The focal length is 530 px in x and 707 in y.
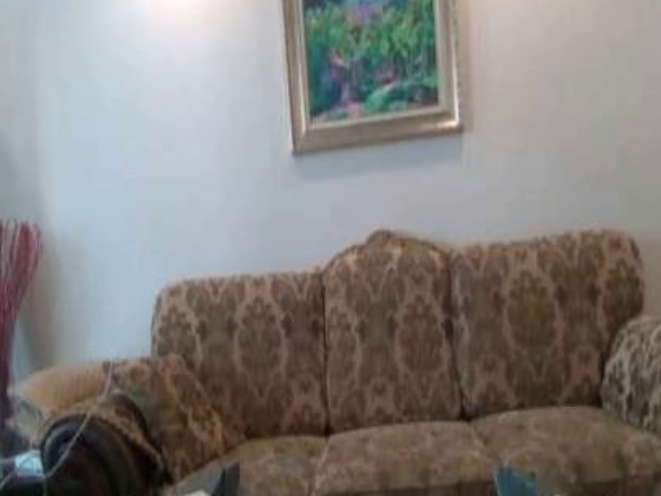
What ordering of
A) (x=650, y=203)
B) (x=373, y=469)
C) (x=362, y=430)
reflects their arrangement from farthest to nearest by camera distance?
(x=650, y=203)
(x=362, y=430)
(x=373, y=469)

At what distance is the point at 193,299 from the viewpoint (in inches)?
88.59

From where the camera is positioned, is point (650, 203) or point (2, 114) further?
point (2, 114)

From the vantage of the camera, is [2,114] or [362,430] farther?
[2,114]

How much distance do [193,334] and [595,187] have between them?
6.065 feet

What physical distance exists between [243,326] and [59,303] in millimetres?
1066

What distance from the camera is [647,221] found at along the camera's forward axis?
2.359 m

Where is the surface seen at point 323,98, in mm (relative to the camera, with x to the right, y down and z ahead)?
(-32, -525, 2538)

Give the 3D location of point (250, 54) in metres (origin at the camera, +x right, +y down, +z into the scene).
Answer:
(-0.379, -0.684, 2.570)

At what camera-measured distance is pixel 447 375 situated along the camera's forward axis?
6.822 feet

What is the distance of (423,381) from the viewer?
2.074 meters

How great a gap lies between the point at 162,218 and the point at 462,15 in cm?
158.4

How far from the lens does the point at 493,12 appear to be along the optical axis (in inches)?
97.48

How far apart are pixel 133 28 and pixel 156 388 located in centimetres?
147.0

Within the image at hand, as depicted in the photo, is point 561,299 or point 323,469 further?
point 561,299

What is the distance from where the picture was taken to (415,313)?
2.152 m

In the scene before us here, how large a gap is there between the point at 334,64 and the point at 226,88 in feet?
1.724

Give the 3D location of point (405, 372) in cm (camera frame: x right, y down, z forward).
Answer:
(30.4, 37.5, 209.3)

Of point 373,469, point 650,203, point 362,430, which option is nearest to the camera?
point 373,469

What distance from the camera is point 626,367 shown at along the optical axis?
6.077 ft

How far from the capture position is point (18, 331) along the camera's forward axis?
2624mm

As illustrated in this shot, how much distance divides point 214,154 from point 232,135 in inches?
4.37

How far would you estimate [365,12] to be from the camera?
98.98 inches
